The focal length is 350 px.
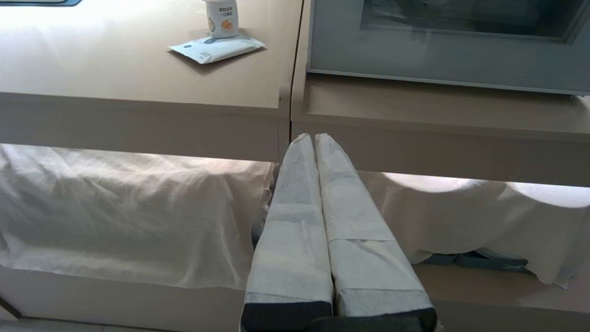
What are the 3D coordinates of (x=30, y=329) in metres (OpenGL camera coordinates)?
(-0.817, -0.503, -1.064)

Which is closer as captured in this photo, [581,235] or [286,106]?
[286,106]

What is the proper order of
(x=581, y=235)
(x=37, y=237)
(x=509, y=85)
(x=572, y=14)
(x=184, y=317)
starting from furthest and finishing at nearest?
1. (x=184, y=317)
2. (x=37, y=237)
3. (x=581, y=235)
4. (x=509, y=85)
5. (x=572, y=14)

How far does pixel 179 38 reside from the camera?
0.576 meters

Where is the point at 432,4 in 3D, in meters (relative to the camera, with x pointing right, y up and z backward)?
(0.162, 0.190, -0.422)

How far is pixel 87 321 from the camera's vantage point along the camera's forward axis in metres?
1.056

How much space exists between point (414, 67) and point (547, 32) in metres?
0.152

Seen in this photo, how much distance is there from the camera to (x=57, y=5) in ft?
2.188

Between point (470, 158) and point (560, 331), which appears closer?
point (470, 158)

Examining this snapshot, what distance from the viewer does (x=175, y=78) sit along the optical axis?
49.0cm

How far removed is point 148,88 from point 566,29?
0.519 metres

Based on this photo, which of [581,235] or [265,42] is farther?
[581,235]

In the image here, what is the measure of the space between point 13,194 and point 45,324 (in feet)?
1.720

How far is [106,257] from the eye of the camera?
0.816 meters

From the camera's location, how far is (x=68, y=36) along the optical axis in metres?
0.576

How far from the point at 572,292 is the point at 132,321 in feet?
3.718

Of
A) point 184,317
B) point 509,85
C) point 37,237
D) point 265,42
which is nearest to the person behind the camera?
point 509,85

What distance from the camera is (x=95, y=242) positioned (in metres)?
0.821

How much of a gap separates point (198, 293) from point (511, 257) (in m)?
0.724

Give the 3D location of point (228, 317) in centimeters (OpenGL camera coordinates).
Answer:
(-17.5, -39.8, -92.9)

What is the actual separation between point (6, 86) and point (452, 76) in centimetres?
59.9

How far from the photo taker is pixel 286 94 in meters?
0.434

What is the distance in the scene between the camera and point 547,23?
1.396ft
